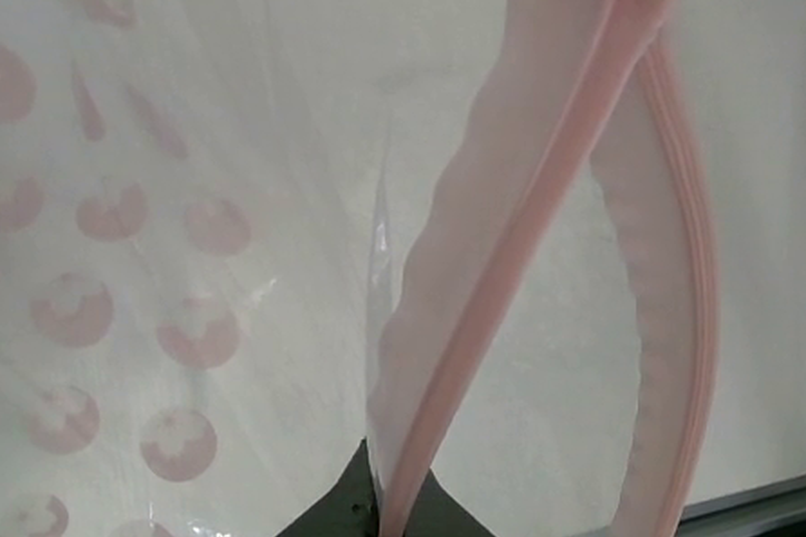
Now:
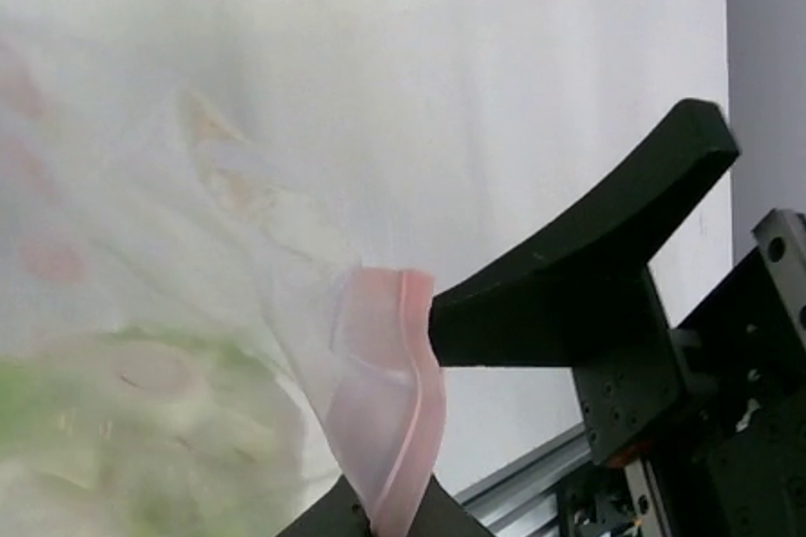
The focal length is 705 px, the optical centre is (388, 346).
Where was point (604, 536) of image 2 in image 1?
out of view
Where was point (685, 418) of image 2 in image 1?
moved
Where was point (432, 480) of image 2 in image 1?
on the gripper
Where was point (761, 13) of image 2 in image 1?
out of view
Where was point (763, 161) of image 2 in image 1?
out of view
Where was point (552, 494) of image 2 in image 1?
out of view
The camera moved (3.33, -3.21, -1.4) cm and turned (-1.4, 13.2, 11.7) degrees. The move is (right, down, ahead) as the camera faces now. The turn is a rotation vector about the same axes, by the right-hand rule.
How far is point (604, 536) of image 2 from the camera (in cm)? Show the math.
Match in image 1: out of view, so can't triangulate
Depth by eye ≈ 63.3 cm
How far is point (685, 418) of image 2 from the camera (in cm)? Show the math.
Match in image 1: it moved, so can't triangulate
Depth by eye ≈ 19.1 cm
